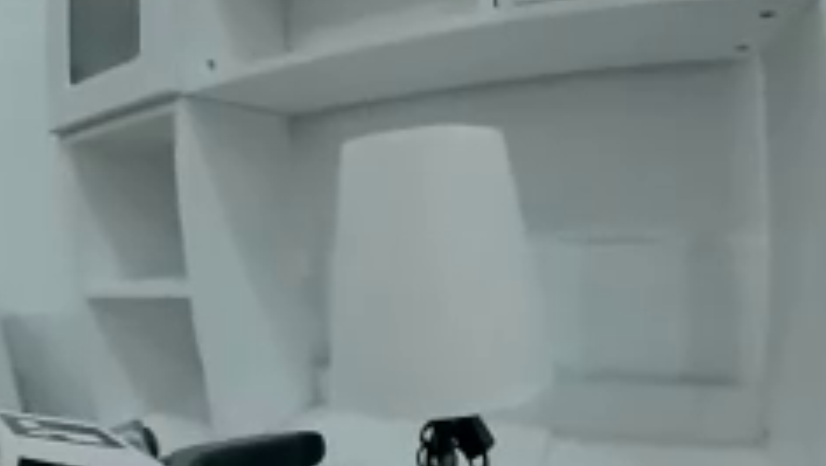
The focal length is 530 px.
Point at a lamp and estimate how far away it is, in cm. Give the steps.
Position in the image: (428, 268)
Edge pixels: (334, 336), (544, 336)
Span in the image = 544 - 334 = 210 px
True span ≈ 13.6 cm
Distance from the camera = focal length · true span / span in the image = 530 · 13.6 / 210 = 34.3 cm
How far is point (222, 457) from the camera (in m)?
0.30
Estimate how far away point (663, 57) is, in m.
0.59
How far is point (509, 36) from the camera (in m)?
0.51
